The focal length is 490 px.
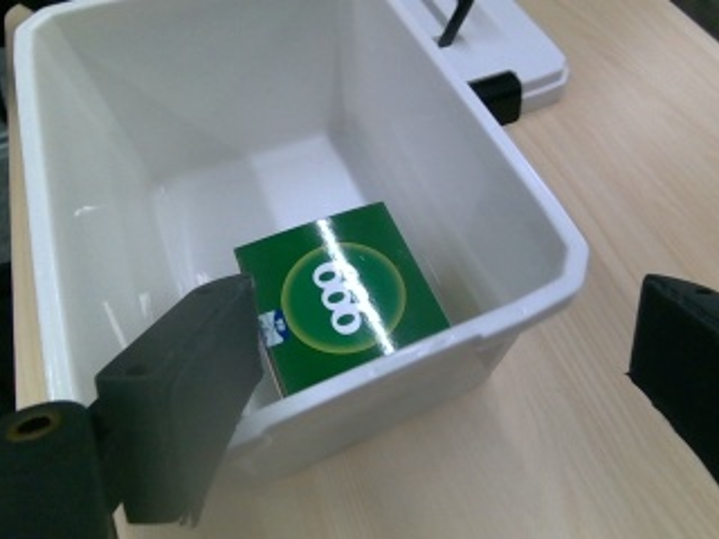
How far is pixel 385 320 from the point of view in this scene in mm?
208

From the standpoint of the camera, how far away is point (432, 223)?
279 mm

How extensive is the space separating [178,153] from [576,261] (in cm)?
26.5

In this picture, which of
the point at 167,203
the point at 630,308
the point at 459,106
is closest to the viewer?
the point at 459,106

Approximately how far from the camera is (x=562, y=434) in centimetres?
25.6

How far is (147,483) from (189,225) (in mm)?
285

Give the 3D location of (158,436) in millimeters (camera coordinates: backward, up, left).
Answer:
(-68, -22, 27)

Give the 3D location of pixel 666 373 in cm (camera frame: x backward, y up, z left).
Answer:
(-8.4, -1.9, -5.6)

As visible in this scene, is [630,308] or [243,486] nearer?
[243,486]

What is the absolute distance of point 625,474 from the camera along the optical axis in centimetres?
24.3

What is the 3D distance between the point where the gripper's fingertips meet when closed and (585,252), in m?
0.086

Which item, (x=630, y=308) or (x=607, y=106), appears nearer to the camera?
(x=630, y=308)

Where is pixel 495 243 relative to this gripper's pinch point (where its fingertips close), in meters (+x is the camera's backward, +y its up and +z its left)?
(-0.108, 0.018, -0.043)

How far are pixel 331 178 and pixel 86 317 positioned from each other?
0.670ft

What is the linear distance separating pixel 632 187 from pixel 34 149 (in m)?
0.351

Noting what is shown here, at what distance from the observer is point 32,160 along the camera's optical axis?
196 mm

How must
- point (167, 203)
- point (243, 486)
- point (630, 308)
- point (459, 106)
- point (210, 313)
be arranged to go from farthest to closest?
point (167, 203) > point (630, 308) > point (243, 486) > point (459, 106) > point (210, 313)

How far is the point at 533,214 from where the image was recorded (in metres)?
0.185

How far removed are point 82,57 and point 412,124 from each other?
17.5 centimetres

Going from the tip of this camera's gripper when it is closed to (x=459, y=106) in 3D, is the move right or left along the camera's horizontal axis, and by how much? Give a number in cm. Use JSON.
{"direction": "right", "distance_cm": 2.5}

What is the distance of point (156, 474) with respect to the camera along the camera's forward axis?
0.069 meters

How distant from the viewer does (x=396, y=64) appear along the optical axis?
260 mm

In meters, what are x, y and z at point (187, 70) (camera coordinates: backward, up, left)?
(-0.288, 0.114, 0.097)

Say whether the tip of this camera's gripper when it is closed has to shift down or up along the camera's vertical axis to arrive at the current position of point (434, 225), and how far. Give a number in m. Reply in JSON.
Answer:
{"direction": "up", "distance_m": 0.031}

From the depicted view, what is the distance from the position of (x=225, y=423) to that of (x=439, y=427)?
200 millimetres

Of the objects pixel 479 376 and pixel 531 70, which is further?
pixel 531 70

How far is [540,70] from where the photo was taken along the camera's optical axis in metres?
0.364
